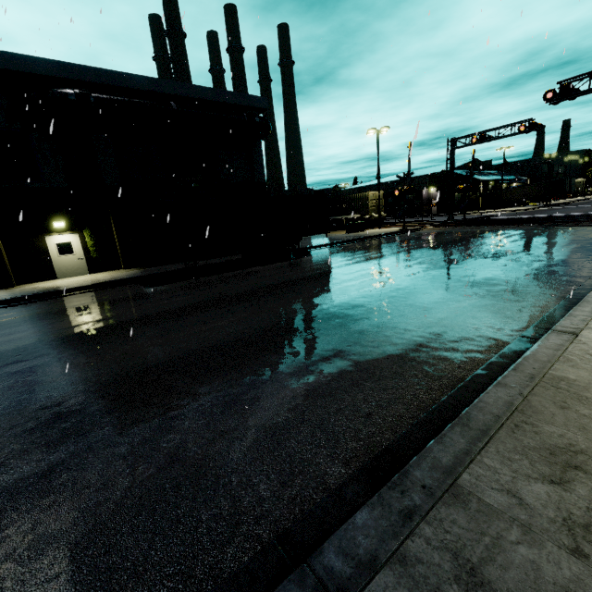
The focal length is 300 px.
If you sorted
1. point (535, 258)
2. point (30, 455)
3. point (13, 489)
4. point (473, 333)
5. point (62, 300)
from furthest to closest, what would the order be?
point (62, 300) > point (535, 258) > point (473, 333) > point (30, 455) > point (13, 489)

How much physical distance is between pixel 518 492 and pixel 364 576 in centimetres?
133

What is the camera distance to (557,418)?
9.43 ft

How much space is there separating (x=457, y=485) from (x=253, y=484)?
1750mm

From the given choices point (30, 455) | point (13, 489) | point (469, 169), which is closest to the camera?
point (13, 489)

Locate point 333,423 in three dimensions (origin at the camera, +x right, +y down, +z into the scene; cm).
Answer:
(44, 150, 350)

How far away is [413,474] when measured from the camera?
7.86ft

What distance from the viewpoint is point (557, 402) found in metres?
3.09

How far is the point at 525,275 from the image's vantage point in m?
9.12

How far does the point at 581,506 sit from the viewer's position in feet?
6.75

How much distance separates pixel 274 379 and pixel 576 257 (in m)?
12.6

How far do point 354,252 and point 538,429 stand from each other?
15.4 meters

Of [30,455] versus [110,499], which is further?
[30,455]

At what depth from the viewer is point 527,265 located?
34.2 feet

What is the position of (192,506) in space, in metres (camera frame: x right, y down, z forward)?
(-0.92, 1.87, 2.63)

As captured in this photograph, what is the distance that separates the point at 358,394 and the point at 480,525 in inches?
80.9

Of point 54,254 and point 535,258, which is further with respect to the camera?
point 54,254

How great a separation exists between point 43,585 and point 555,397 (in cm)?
482

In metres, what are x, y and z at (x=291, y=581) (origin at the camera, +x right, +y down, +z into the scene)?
(-0.02, 1.71, 1.77)

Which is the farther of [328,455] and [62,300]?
[62,300]

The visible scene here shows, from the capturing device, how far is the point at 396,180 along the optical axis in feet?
214

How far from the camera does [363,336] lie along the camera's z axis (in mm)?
5840

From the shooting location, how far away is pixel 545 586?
1.66m
